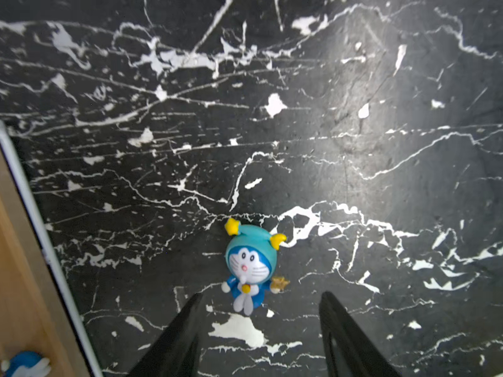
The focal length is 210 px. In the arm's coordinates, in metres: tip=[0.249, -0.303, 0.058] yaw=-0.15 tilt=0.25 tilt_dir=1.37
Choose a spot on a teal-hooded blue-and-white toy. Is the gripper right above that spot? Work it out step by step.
Teal-hooded blue-and-white toy: at (251, 265)
Going straight down, the gripper lands at: (264, 276)
Error right in the picture ≈ -0.007 m
Error up in the picture ≈ 0.006 m
Picture right, in the arm's axes = (cos(yaw), sin(yaw)) = (cos(-0.15), sin(-0.15)) = (0.989, -0.149)
Picture up, in the arm's axes = (-sin(yaw), cos(yaw)) = (0.149, 0.989)
Move = error right × picture right + error up × picture up = -0.007 × (0.989, -0.149) + 0.006 × (0.149, 0.989) = (-0.006, 0.007) m
New position = tip + move = (0.249, -0.303) + (-0.006, 0.007) = (0.243, -0.296) m
Distance to move = √((-0.006)² + 0.007²) = 0.009 m
Lined up (within 0.02 m)? 0.009 < 0.02, so yes
